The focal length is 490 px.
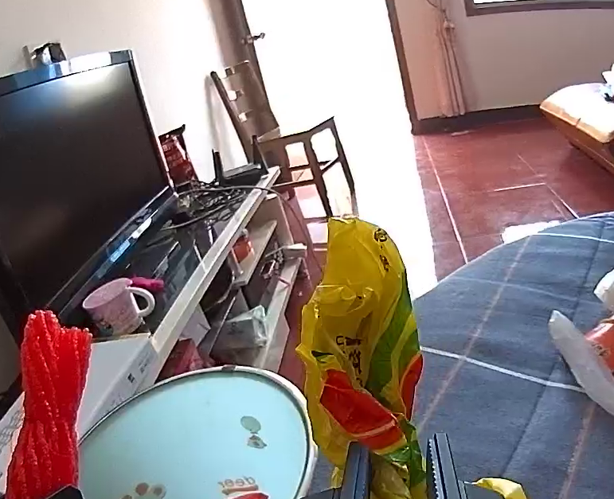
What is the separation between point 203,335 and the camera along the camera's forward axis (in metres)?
1.131

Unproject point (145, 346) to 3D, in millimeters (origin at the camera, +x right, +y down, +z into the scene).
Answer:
(-254, 141, 727)

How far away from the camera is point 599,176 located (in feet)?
6.901

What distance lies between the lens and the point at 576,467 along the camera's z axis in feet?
0.668

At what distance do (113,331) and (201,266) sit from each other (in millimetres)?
277

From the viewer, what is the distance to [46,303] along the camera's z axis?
825mm

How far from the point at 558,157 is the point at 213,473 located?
261.2 cm

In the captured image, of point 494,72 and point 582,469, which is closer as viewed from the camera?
point 582,469

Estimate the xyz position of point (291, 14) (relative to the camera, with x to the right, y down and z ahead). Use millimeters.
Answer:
(-174, -1725, 3326)

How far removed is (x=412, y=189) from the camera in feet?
8.304

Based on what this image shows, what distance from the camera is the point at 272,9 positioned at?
3.044 meters

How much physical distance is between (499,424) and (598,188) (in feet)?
7.081

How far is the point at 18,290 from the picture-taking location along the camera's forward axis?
0.758 metres

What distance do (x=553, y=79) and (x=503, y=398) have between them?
365.0 centimetres

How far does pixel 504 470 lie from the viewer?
0.711 feet

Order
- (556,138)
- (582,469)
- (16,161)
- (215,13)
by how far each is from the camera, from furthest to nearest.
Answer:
(556,138) → (215,13) → (16,161) → (582,469)

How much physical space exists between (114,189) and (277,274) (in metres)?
0.660

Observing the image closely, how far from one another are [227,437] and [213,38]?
8.223ft

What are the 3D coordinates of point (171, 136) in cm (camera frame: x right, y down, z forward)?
(-48.0, -40.4, 166.1)

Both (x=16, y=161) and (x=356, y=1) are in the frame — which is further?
(x=356, y=1)

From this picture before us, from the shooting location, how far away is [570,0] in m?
2.957

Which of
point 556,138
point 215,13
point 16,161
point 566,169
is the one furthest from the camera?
point 556,138

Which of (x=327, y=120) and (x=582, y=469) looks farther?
(x=327, y=120)
